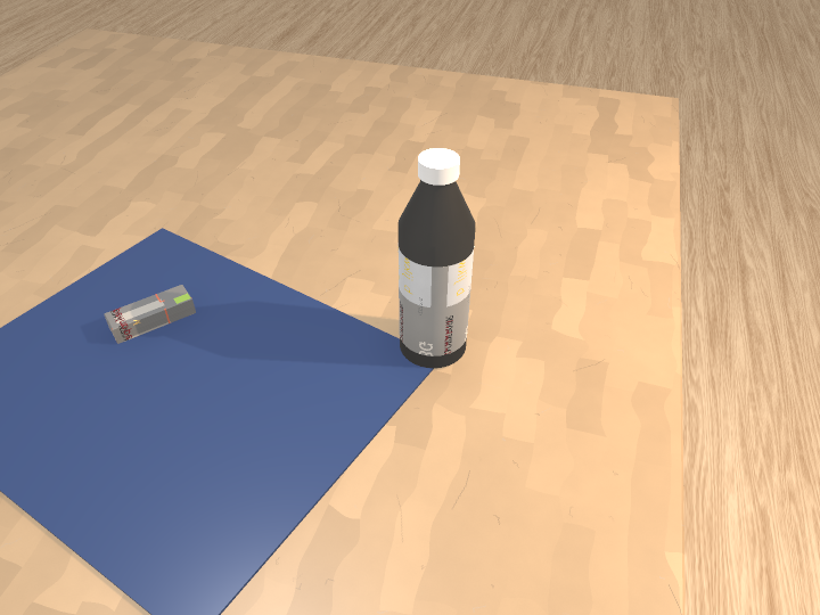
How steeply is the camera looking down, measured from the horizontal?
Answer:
about 42°
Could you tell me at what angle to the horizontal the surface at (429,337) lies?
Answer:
about 90°
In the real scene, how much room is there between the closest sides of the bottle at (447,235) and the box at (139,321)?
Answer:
about 19.4 cm
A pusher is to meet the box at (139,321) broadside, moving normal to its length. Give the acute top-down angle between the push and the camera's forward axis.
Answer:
about 35°
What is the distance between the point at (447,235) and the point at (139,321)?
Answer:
about 29.6 cm
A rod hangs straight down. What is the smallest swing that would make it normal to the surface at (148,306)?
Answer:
about 0°
